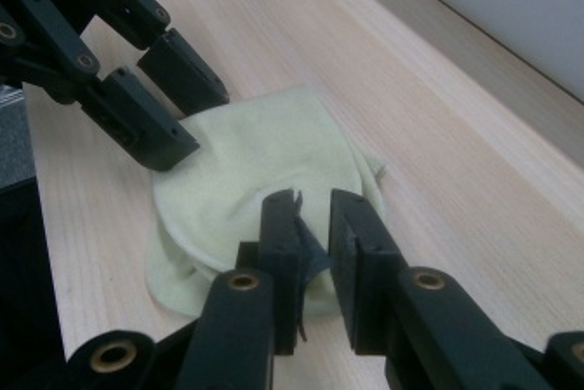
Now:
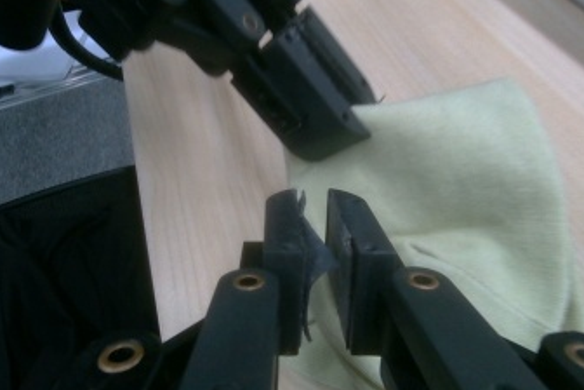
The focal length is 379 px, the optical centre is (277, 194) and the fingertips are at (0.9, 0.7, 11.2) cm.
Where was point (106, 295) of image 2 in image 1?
[30, 281]
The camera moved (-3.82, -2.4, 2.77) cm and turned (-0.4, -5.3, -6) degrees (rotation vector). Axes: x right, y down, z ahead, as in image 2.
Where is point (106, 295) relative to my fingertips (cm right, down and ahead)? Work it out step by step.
Same point in image 1: (30, 281)
Lens distortion: small
Without the rotation = (30, 281) rotated by (0.4, 5.3, 6) degrees = (70, 251)
Shift in y = 251 − 295 = -44 px
Pixels from centre = 251 − 194 = 57 px
Depth = (focal length × move down − pixels from centre × move ahead) / shift = (379 × (-2.4) − 57 × 2.77) / (-44) = (-909.6 − 157.89) / (-44) = -1067.49 / (-44) = 24.3 cm
Right of the camera = (x − centre x) × depth / focal length = (106 − 277) × 24.3 / 379 = -11.0 cm
Down from the camera = (y − centre y) × depth / focal length = (295 − 194) × 24.3 / 379 = 6.5 cm
From the fingertips = (right, down, depth) − fingertips = (-11.0, 6.5, 24.3) − (0.9, 0.7, 11.2) = (-11.9, 5.8, 13.1) cm
Between the fingers? no
